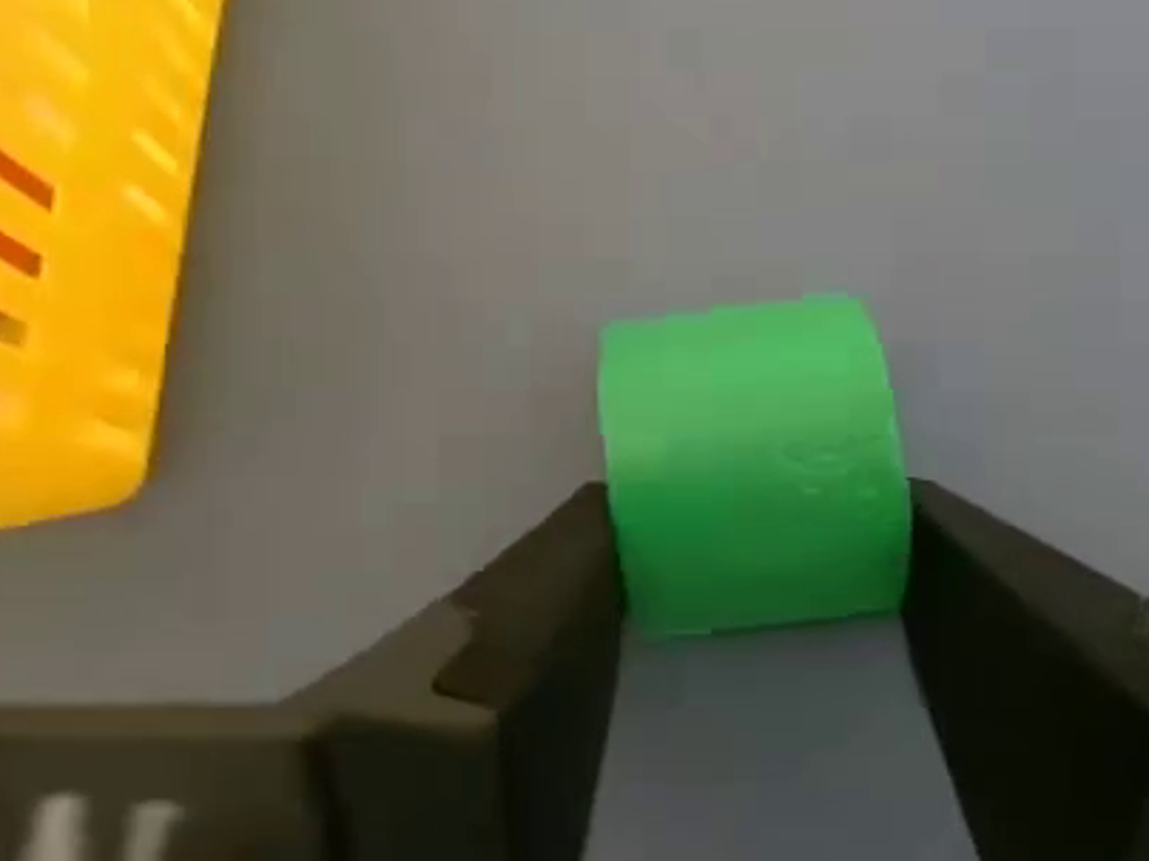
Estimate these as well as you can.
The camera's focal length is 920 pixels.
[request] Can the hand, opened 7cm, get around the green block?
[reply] Yes.
